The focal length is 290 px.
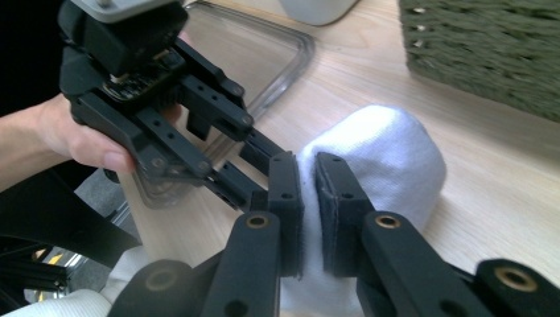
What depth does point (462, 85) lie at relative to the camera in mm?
165

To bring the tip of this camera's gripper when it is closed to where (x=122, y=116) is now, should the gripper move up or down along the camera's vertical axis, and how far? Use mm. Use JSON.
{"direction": "up", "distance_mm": 27}

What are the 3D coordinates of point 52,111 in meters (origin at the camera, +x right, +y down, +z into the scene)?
(-0.149, -0.030, 0.186)

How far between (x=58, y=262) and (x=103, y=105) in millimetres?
1649

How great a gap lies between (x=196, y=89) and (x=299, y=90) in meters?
0.088

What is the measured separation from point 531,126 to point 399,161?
0.300ft

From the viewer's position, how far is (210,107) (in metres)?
0.182

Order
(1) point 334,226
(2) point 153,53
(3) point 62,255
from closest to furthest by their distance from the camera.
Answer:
(1) point 334,226 < (2) point 153,53 < (3) point 62,255

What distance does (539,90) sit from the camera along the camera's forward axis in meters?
0.133

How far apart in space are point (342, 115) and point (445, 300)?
0.166m

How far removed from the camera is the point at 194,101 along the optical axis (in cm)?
18.4

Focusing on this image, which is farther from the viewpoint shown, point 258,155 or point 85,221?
point 85,221

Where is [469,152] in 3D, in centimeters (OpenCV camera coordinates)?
(10.0, -0.3, 15.1)

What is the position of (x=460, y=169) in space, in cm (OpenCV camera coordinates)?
(9.4, 0.6, 14.9)

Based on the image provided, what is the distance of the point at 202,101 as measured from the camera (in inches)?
7.11

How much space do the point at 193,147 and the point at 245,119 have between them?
0.040 m

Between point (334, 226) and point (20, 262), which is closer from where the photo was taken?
point (334, 226)

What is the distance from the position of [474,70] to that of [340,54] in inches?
4.15

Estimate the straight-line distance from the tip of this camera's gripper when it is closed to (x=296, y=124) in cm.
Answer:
11.0

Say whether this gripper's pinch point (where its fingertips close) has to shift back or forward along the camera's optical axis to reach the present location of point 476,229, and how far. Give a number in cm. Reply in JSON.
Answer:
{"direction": "forward", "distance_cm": 2.0}

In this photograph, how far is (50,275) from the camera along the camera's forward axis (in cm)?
125.9

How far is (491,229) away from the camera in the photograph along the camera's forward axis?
0.130 m

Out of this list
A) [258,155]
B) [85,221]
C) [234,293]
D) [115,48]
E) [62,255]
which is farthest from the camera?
[62,255]

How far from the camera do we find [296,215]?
0.244ft

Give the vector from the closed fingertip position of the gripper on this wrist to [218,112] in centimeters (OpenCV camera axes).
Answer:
(-4.7, -3.5, 6.9)

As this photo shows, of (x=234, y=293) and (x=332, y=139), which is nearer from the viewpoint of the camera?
(x=234, y=293)

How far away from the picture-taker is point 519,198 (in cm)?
13.1
